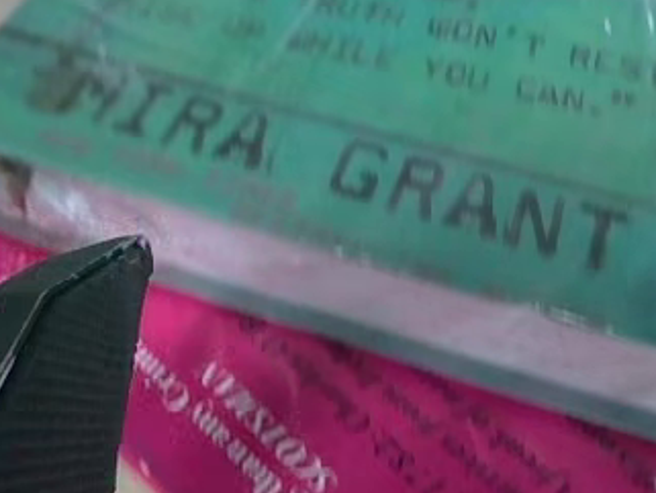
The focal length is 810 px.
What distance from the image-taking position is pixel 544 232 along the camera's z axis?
132 mm

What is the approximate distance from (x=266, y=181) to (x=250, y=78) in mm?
24

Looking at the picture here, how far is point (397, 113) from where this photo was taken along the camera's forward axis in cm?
14.6

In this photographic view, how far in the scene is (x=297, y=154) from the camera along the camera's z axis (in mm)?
142

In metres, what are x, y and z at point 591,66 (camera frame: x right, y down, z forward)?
(0.051, -0.035, 0.150)

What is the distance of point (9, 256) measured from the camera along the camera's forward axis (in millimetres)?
170

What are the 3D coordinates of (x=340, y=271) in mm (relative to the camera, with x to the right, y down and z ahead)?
(2, 4, 135)

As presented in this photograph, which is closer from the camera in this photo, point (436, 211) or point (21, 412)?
point (21, 412)

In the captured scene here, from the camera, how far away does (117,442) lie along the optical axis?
0.09 m

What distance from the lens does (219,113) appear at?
147 millimetres

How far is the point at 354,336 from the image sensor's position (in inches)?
6.00

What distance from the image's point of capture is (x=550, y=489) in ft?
0.46

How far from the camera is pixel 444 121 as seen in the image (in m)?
0.14

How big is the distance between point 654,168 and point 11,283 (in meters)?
0.11

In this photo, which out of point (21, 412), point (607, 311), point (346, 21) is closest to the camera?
point (21, 412)

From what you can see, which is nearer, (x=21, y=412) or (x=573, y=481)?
(x=21, y=412)

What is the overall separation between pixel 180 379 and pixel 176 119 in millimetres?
49

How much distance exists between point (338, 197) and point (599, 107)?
0.171 ft

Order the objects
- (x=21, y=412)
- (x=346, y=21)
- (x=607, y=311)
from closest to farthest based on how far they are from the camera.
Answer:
1. (x=21, y=412)
2. (x=607, y=311)
3. (x=346, y=21)

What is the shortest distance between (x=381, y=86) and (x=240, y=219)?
3.8 cm

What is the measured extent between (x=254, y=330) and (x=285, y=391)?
1.4cm

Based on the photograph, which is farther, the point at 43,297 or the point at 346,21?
the point at 346,21

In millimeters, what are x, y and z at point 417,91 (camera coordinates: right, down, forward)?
(17, -29, 148)
